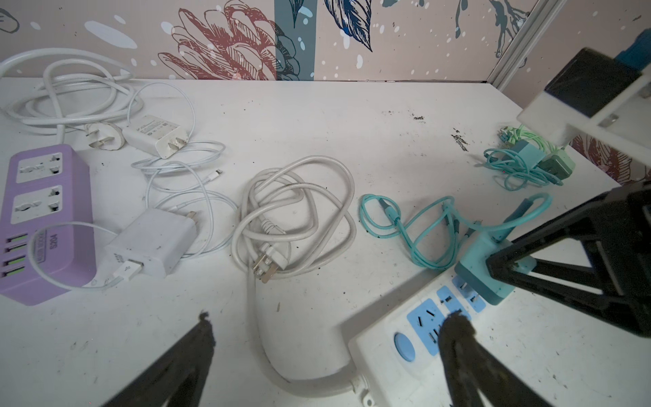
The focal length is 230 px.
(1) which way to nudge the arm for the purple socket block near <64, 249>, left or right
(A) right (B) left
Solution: B
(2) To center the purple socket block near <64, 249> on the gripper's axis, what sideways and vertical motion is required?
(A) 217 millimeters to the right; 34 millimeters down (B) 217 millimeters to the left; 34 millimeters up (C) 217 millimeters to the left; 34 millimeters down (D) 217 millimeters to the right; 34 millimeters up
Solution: C
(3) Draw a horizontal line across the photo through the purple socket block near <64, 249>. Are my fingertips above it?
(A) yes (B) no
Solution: B
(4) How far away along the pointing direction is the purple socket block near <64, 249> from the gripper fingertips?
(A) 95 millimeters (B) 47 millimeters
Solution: A
